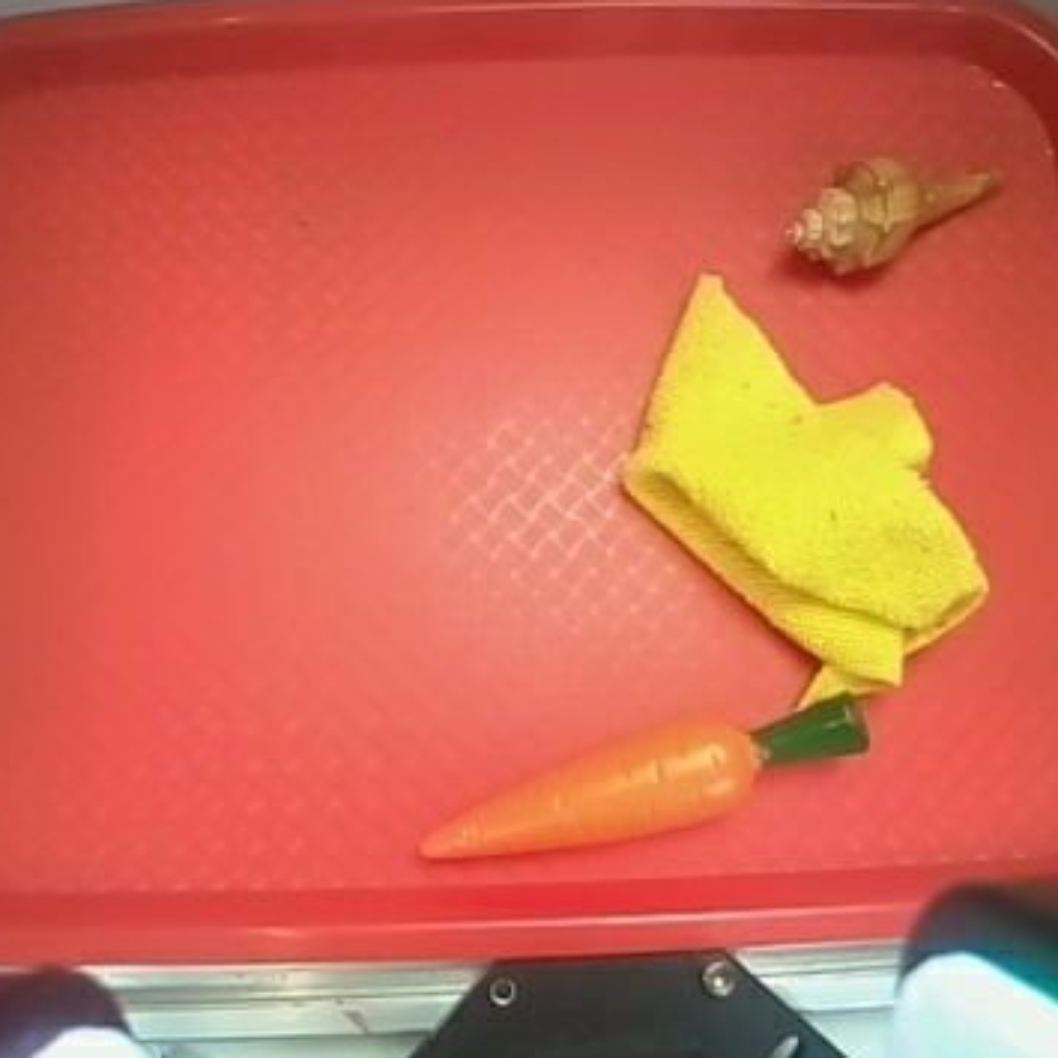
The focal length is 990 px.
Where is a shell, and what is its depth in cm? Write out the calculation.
Location: (883, 213)
Edges: (864, 161), (913, 236)
Apparent span = √((913 - 864)² + (236 - 161)²) = 90 px
Actual span ≈ 2.7 cm
Depth = focal length × actual span / apparent span = 990 × 2.7 / 90 = 29.7 cm
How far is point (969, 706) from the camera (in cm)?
29.9
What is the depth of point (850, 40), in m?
0.321
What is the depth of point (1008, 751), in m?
0.298
